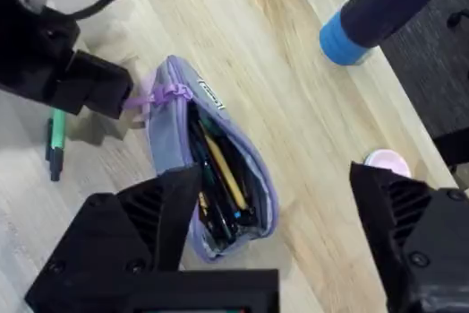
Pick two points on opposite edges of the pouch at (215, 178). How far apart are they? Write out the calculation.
Actual size ≈ 20.2 cm
Edges: (159, 67), (247, 241)
Size in pixels = √((247 − 159)² + (241 − 67)²) = 195 px
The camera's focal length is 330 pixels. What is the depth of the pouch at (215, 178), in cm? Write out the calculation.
Distance from the camera = focal length × actual size ÷ size in pixels = 330 × 20.2 ÷ 195 = 34.2 cm
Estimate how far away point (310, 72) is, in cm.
48.2
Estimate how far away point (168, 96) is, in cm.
29.9
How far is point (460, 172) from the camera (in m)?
1.618
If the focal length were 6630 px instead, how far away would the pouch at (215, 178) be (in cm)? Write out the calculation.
Distance from the camera = focal length × actual size ÷ size in pixels = 6630 × 20.2 ÷ 195 = 686.8 cm
